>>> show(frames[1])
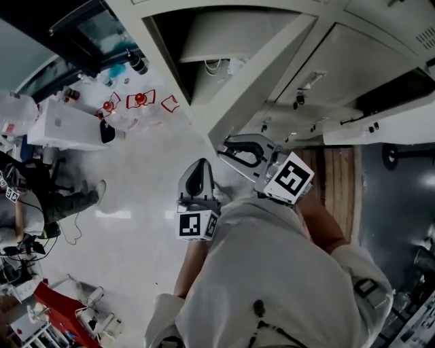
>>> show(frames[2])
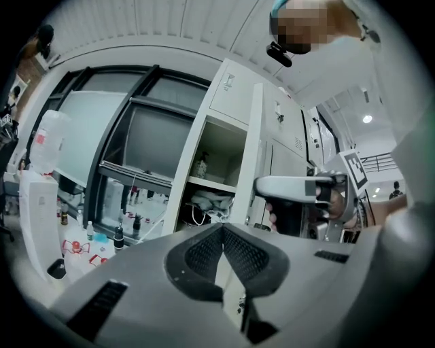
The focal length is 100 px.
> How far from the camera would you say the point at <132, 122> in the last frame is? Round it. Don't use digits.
ninety-three centimetres
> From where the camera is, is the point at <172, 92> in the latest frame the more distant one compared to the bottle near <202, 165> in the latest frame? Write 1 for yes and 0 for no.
1
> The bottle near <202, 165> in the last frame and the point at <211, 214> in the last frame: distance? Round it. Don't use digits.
twenty-five centimetres
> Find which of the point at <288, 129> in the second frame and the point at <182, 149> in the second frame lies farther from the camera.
the point at <182, 149> in the second frame
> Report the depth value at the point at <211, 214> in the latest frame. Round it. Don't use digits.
forty-five centimetres
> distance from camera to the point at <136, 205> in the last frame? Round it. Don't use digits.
ninety-eight centimetres
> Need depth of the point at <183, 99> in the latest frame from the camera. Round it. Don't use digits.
one hundred seventeen centimetres
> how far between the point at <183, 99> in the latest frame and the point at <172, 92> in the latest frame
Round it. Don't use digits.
twenty-one centimetres
